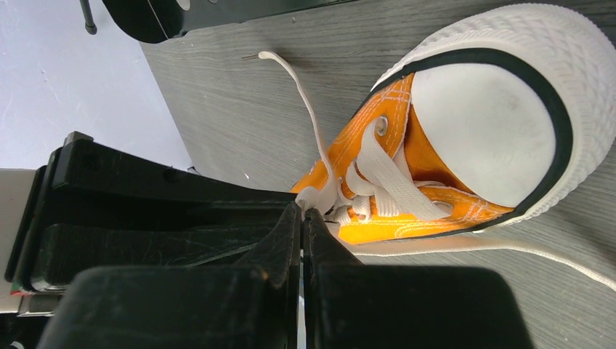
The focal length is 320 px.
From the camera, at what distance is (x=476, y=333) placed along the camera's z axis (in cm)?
3.0

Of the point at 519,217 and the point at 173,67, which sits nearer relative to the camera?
the point at 519,217

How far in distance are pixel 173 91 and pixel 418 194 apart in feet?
1.79

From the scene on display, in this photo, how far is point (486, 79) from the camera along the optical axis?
97 millimetres

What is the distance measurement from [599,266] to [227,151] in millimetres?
429

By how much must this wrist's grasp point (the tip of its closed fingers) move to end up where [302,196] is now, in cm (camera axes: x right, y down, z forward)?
(-0.1, -0.6, 0.5)

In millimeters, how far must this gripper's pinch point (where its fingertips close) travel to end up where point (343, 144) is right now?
44

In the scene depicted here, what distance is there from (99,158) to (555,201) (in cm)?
18.4

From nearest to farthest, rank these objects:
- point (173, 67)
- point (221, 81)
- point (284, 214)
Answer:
point (284, 214) → point (221, 81) → point (173, 67)

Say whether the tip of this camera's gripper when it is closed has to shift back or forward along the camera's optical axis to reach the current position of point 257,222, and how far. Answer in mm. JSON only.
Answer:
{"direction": "forward", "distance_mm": 22}

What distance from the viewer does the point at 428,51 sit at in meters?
0.12

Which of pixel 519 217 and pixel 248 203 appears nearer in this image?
pixel 519 217

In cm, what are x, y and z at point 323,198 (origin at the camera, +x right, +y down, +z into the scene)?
(0.7, 1.1, 16.0)

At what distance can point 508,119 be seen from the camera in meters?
0.10

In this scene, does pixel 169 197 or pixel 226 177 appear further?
pixel 226 177

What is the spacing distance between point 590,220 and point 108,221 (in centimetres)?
21.0

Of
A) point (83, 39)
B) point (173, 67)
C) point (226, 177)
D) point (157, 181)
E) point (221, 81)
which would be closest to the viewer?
point (157, 181)

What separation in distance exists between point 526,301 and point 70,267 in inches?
8.82

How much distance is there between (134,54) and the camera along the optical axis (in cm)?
65.7

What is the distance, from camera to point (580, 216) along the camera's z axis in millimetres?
135

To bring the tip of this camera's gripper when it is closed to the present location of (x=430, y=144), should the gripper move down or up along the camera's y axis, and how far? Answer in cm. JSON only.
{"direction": "up", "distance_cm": 2.9}

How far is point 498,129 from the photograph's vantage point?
0.10 m

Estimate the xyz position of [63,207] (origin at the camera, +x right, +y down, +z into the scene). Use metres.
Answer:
(-0.102, 0.013, 0.128)

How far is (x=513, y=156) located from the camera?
0.10 m

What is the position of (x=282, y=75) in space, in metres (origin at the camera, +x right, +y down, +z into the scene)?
(-0.023, -0.084, 0.263)

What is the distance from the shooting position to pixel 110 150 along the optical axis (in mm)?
138

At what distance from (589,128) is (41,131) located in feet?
2.62
